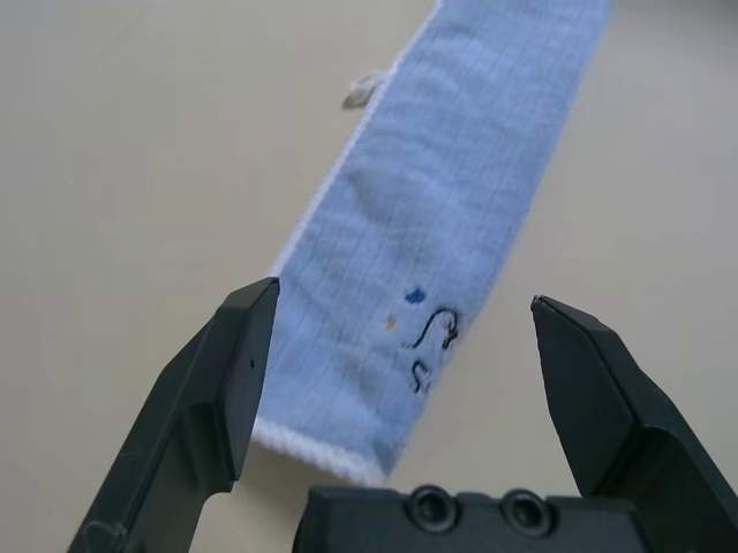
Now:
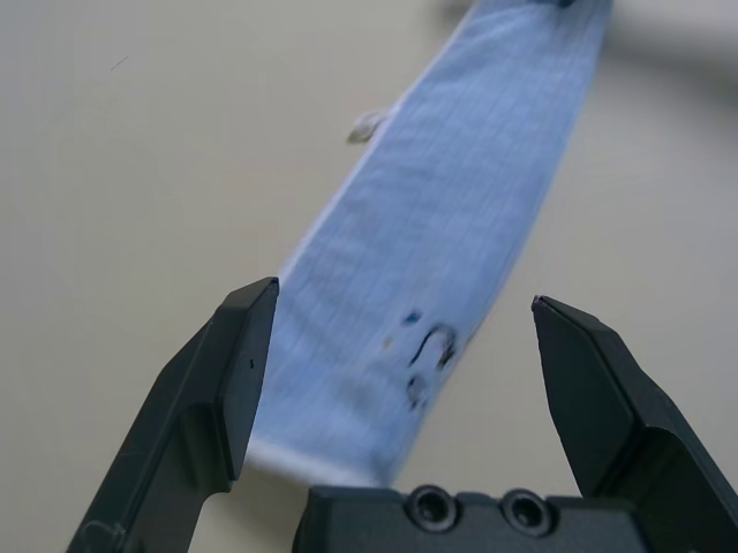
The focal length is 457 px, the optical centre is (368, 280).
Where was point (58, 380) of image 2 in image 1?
[109, 290]
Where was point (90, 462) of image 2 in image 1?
[138, 359]
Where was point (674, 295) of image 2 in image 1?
[684, 224]
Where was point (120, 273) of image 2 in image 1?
[160, 198]
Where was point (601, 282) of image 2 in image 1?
[612, 211]
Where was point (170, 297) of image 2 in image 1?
[204, 220]
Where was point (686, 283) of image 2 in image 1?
[699, 213]
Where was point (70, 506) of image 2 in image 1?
[124, 393]
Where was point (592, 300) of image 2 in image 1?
[601, 227]
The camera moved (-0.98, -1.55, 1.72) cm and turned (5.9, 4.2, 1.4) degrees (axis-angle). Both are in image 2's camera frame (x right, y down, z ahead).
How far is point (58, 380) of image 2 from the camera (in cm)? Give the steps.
Same point in image 1: (109, 290)
Lens distortion: small
With the camera's turn undone = (109, 290) rotated by (-5.9, -4.2, -1.4) degrees = (61, 346)
Shift in y = 346 - 380 = -34 px
Pixels from centre = 346 - 280 = 66 px
Depth = (focal length × move down - pixels from centre × move ahead) / shift = (457 × (-1.55) - 66 × 1.72) / (-34) = (-708.35 - 113.52) / (-34) = -821.87 / (-34) = 24.2 cm
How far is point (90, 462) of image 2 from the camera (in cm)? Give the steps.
Same point in image 1: (138, 359)
Lens distortion: small
With the camera's turn undone = (138, 359) rotated by (-5.9, -4.2, -1.4) degrees = (91, 419)
Shift in y = 419 - 462 = -43 px
Pixels from centre = 419 - 280 = 139 px
Depth = (focal length × move down - pixels from centre × move ahead) / shift = (457 × (-1.55) - 139 × 1.72) / (-43) = (-708.35 - 239.08) / (-43) = -947.43 / (-43) = 22.0 cm
